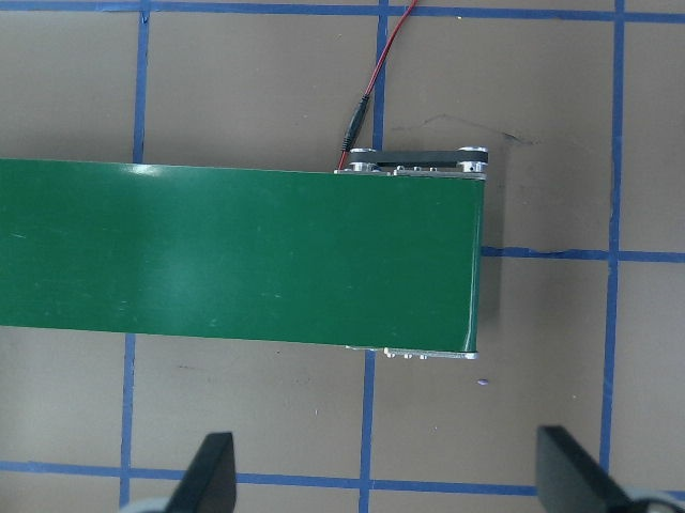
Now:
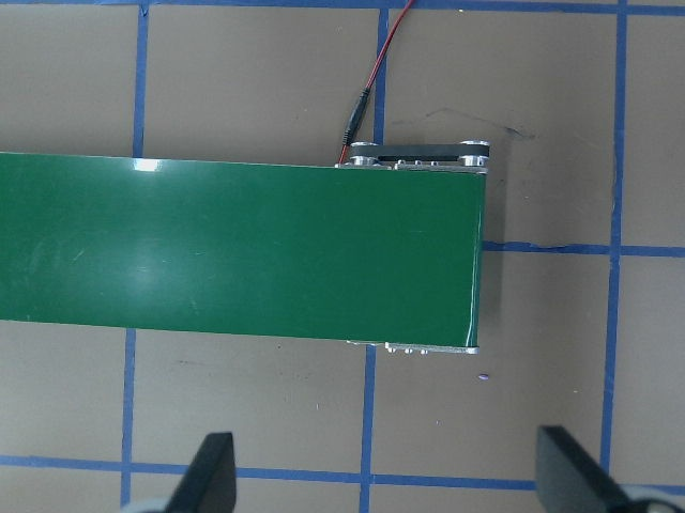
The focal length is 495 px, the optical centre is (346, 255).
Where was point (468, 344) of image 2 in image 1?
[467, 349]
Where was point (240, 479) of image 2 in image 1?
[239, 484]
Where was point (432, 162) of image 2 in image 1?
[431, 169]
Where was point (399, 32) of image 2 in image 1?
[398, 39]
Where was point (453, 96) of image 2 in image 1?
[451, 103]
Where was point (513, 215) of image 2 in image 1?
[511, 220]
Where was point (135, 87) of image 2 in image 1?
[135, 93]
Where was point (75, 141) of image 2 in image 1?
[75, 147]
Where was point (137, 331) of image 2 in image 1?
[136, 337]
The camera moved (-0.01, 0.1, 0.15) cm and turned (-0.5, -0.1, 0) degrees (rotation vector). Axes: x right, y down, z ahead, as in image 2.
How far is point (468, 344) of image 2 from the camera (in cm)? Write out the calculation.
Same point in image 1: (467, 349)
Lens distortion: small
Without the rotation = (467, 349) rotated by (0.5, 0.1, 0) degrees = (468, 345)
Shift in y = 345 - 344 = 1 px, too small to triangulate
Estimated depth: about 42.3 cm
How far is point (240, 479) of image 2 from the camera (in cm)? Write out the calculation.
Same point in image 1: (239, 484)
Lens distortion: small
Without the rotation = (239, 484) rotated by (0.5, 0.1, 0) degrees = (240, 479)
Shift in x = 240 - 240 = 0 px, too small to triangulate
Estimated depth: about 50.4 cm
